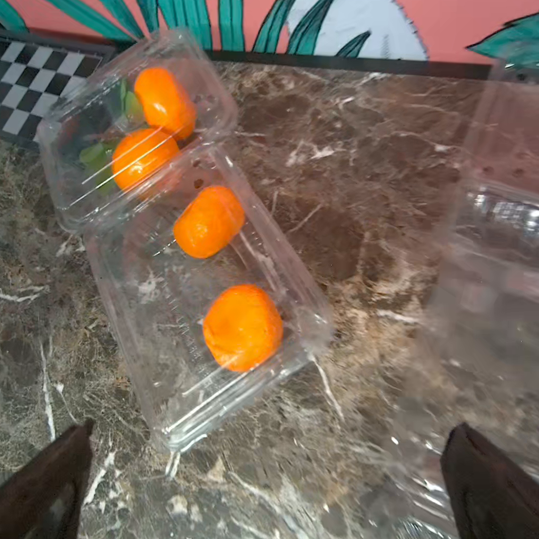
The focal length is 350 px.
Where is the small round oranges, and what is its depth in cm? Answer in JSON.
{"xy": [243, 325], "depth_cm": 24.0}
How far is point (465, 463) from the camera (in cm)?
8.5
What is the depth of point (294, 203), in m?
0.31
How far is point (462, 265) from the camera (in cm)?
25.8
